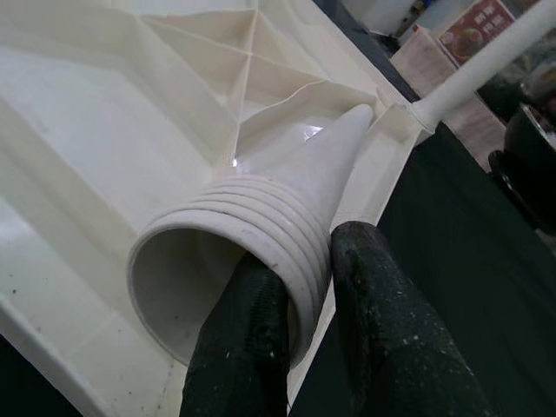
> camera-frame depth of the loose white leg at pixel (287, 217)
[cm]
~8.1 cm
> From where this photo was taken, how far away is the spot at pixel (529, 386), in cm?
~32.4 cm
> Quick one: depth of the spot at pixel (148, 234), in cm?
~7.3 cm
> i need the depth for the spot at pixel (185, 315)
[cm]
~9.1 cm
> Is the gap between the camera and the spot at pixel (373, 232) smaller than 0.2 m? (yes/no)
yes
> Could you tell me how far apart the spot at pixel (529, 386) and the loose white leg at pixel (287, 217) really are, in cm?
~37.3 cm
